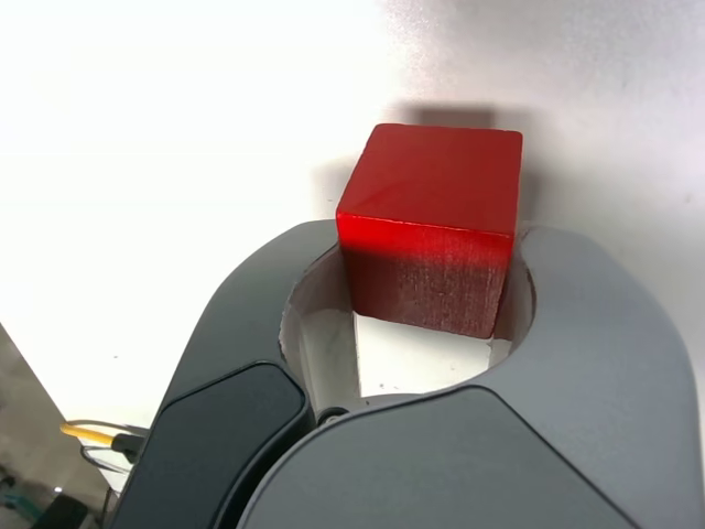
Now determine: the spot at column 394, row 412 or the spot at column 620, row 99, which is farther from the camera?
the spot at column 620, row 99
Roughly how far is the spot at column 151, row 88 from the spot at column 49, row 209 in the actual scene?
0.10 m
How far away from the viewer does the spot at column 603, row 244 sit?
0.16 m
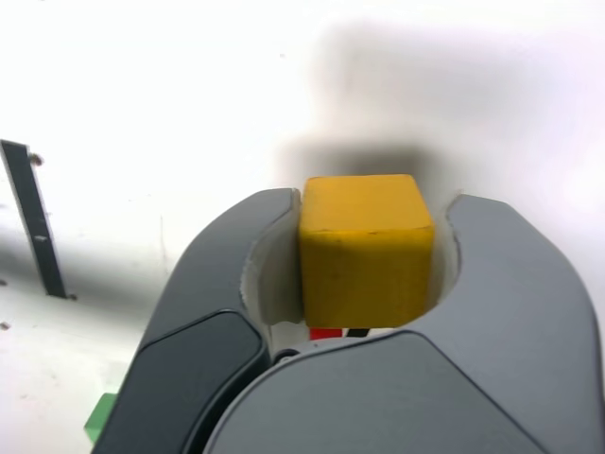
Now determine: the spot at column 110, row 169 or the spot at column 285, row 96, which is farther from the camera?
the spot at column 110, row 169
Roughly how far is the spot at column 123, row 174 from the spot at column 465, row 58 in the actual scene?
0.22 m
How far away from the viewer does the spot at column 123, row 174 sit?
0.25 m
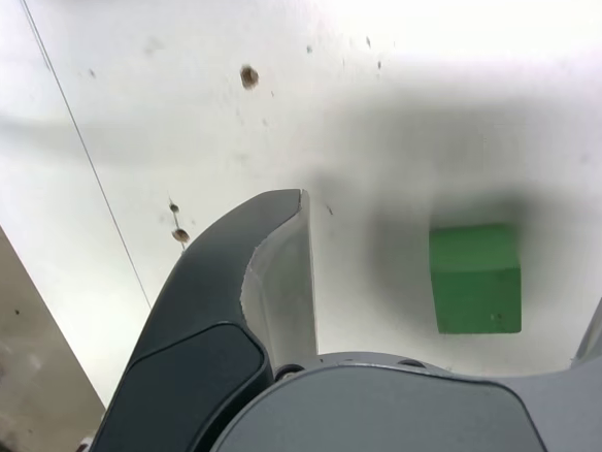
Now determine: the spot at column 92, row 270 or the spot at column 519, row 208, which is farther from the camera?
the spot at column 92, row 270
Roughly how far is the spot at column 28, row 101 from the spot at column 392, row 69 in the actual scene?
0.21 m
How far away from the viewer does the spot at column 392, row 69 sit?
0.19 m
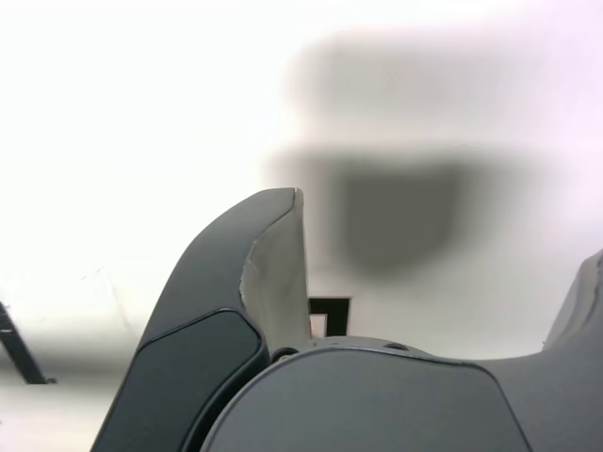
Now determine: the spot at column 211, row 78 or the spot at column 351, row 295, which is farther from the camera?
the spot at column 351, row 295
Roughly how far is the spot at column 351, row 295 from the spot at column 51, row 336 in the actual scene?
0.25 m
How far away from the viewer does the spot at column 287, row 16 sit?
0.18 m
